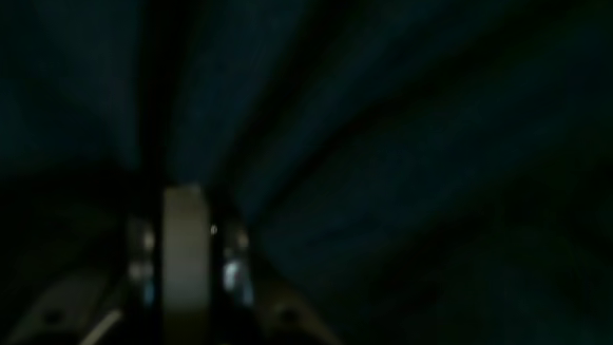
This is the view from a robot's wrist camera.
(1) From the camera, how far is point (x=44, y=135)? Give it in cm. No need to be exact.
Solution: Around 11 cm.
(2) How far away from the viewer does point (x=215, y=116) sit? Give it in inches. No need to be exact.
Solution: It's roughly 5 in from the lens.
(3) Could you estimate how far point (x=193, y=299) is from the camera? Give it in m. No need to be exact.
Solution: I'd say 0.09 m.
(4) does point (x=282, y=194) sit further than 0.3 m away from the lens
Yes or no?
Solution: no
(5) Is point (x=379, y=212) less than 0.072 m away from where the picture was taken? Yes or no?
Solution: no
